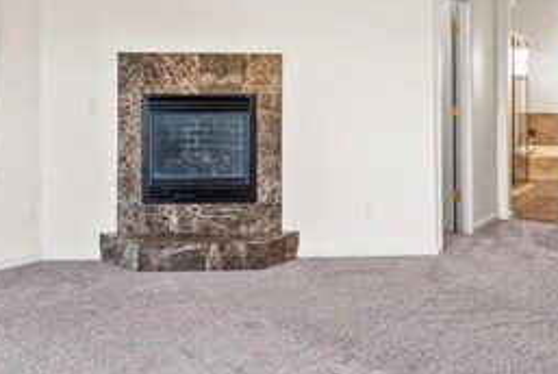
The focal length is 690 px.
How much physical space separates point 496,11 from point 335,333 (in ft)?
15.2

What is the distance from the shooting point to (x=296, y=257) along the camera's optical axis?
4927mm

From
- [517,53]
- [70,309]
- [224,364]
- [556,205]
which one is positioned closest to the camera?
[224,364]

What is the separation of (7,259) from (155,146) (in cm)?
124

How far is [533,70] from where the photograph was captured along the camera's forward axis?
1232 centimetres

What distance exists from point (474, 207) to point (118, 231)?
10.1 feet

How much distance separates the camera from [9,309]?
3630mm

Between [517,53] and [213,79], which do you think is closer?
[213,79]

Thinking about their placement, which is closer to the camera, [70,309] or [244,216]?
[70,309]

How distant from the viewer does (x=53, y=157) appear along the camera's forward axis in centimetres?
473

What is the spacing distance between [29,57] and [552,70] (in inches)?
395

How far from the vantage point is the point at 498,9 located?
694 cm

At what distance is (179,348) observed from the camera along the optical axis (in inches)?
124

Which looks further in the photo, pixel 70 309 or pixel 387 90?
pixel 387 90

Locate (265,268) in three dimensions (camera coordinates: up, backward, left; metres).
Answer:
(-0.51, -4.64, 0.10)

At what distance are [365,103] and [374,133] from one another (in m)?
0.22

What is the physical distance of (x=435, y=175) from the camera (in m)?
5.06

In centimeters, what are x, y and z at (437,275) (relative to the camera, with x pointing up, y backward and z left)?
(-53, -462, -97)

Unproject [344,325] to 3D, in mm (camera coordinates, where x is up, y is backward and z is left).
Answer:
(-655, -3557, -300)

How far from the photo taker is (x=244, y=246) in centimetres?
460

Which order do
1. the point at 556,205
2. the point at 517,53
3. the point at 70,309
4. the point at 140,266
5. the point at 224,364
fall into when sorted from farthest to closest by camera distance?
1. the point at 517,53
2. the point at 556,205
3. the point at 140,266
4. the point at 70,309
5. the point at 224,364

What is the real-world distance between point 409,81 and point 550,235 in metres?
2.00

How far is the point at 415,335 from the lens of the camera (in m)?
3.44
